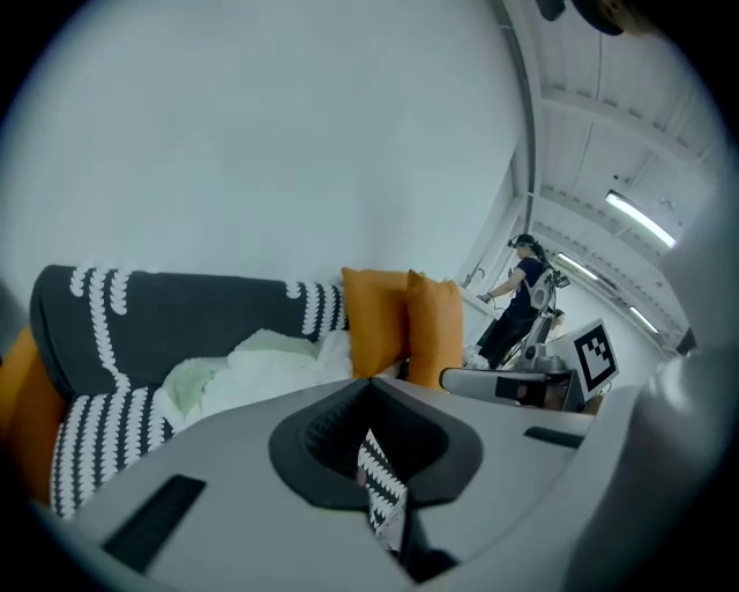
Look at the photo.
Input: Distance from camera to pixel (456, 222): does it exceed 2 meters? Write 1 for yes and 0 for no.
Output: 0
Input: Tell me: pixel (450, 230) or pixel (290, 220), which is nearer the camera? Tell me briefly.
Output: Closer: pixel (290, 220)
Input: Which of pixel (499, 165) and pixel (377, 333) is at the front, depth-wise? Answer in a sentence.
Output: It's pixel (377, 333).
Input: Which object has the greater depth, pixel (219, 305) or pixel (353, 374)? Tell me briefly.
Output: Probably pixel (353, 374).
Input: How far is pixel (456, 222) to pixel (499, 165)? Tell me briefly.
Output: Somewhere around 0.822 meters.
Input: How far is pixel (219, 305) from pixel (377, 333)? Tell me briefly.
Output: 0.487 meters
